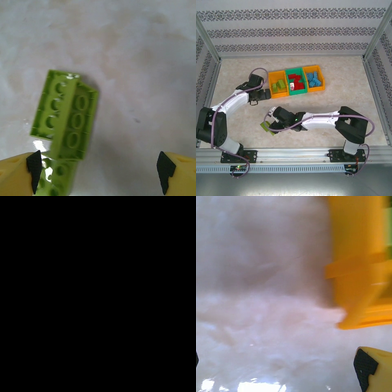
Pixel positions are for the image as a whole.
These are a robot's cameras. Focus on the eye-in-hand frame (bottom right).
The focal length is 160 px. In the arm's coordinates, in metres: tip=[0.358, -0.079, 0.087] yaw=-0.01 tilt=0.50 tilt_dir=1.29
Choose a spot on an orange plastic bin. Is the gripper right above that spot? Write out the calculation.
Orange plastic bin: pixel (354, 257)
Where the gripper would land: (264, 330)
Error right in the image ≈ 0.060 m
Error up in the image ≈ 0.063 m
Image right, in the arm's axes = (cos(yaw), sin(yaw)) = (cos(-0.01), sin(-0.01)) = (1.000, -0.010)
Image up, in the arm's axes = (-sin(yaw), cos(yaw)) = (0.010, 1.000)
Move = error right × image right + error up × image up = 0.060 × (1.000, -0.010) + 0.063 × (0.010, 1.000) = (0.061, 0.062) m
Goal = tip + move = (0.358, -0.079) + (0.061, 0.062) = (0.419, -0.017) m
Length of the move = √(0.061² + 0.062²) = 0.087 m
Lined up (within 0.02 m)? 0.087 ≥ 0.02, so no
